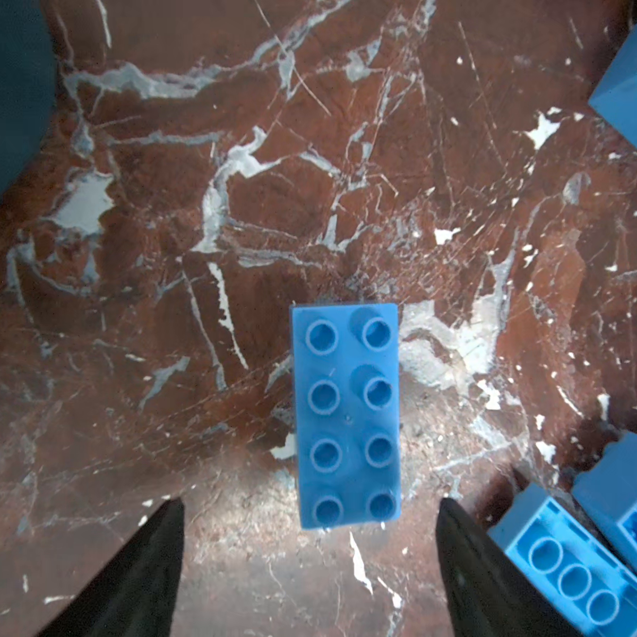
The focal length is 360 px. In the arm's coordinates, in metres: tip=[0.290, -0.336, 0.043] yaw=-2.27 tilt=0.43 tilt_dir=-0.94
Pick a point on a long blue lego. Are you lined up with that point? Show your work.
Long blue lego: at (347, 419)
Going straight down, the gripper lands at: (302, 500)
Offset right in the picture: about 0.013 m
Offset up in the picture: about 0.022 m
Picture right, in the arm's axes = (cos(yaw), sin(yaw)) = (cos(-2.27), sin(-2.27)) = (-0.644, -0.765)
Picture up, in the arm's axes = (-sin(yaw), cos(yaw)) = (0.765, -0.644)
Move = offset right * picture right + offset up * picture up = 0.013 * (-0.644, -0.765) + 0.022 * (0.765, -0.644) = (0.008, -0.024) m
Goal = tip + move = (0.290, -0.336) + (0.008, -0.024) = (0.298, -0.360) m
Distance to move = sqrt(0.008^2 + (-0.024)^2) = 0.025 m
Lined up (within 0.02 m)? 0.025 >= 0.02, so no
